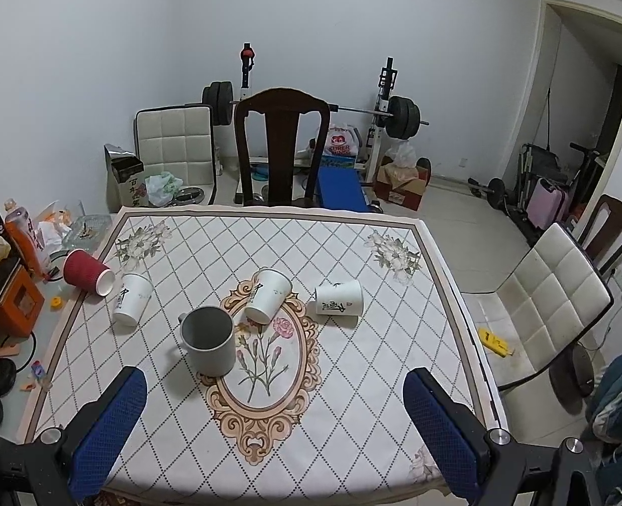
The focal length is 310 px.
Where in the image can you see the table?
(402, 422)

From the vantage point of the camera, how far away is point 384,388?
0.511 metres

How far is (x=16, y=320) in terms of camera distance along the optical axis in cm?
42.1

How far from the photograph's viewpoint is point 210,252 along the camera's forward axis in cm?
71.7

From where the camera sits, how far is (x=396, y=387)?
514mm

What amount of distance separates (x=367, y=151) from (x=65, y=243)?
2.264 meters

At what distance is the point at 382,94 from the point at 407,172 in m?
0.615

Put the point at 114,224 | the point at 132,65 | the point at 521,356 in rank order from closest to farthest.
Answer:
the point at 114,224 → the point at 521,356 → the point at 132,65

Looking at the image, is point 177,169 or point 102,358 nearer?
point 102,358

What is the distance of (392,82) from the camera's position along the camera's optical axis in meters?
1.973

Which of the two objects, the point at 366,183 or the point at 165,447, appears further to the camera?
the point at 366,183

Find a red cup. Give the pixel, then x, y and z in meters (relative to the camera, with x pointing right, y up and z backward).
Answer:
[87,272], at (-0.474, -0.033, -0.536)

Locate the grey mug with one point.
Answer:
(210,340)

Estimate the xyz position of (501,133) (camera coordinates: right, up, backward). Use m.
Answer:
(1.917, 1.216, -2.496)

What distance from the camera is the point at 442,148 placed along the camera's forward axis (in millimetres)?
2622

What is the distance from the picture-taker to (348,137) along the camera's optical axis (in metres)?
2.175

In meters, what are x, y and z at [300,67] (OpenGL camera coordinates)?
(-0.040, 1.408, -2.048)

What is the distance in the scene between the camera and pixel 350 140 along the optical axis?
7.184ft

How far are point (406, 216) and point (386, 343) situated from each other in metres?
1.889

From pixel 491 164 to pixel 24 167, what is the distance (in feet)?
11.573
